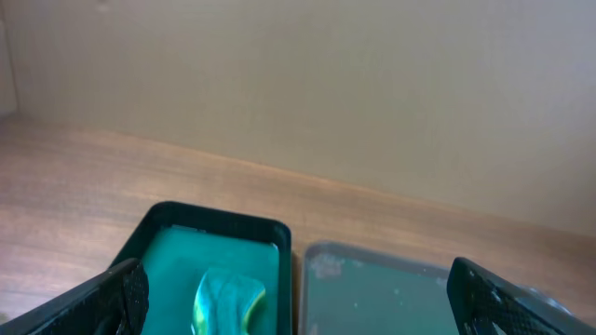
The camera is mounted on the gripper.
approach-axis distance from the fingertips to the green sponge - 15.5cm
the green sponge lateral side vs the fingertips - Left
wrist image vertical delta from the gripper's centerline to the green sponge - 18.4cm down
